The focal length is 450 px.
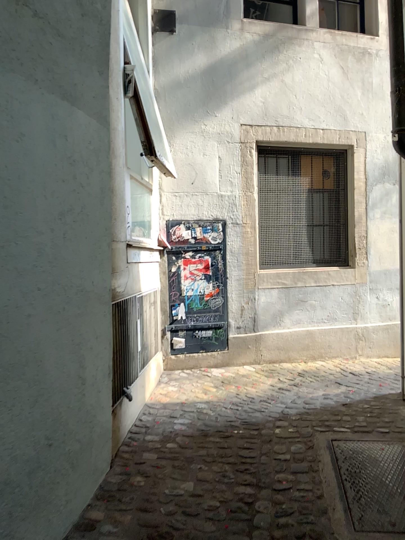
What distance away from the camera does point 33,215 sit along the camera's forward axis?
1776 mm

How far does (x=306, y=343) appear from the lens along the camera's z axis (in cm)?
459

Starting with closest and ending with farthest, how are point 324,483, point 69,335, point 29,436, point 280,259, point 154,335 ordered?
point 29,436, point 69,335, point 324,483, point 154,335, point 280,259

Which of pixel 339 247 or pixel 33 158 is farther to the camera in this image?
pixel 339 247

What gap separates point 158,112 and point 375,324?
3.09 meters

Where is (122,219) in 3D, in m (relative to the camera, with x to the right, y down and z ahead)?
(-0.52, -0.32, 2.91)

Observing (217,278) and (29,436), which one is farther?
(217,278)

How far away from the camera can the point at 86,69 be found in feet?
7.32

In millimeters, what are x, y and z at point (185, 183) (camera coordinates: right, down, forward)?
(-165, -791, 4195)

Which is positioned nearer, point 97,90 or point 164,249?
point 97,90

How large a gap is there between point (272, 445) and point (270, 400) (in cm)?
71

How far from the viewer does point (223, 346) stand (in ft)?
14.3

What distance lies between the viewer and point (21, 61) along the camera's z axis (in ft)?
5.60

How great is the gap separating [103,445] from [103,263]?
0.98 m

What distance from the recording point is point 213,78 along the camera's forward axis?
4.25 m

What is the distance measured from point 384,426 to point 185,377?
1667mm

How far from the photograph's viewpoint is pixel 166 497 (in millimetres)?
2244

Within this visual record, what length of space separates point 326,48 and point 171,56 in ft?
5.43

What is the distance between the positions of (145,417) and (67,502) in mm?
1164

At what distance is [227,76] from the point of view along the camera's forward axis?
430cm

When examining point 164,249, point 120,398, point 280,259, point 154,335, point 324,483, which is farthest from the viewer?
point 280,259

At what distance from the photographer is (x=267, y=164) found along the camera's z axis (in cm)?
453

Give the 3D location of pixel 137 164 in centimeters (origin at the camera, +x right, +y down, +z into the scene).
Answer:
(-51, -80, 347)
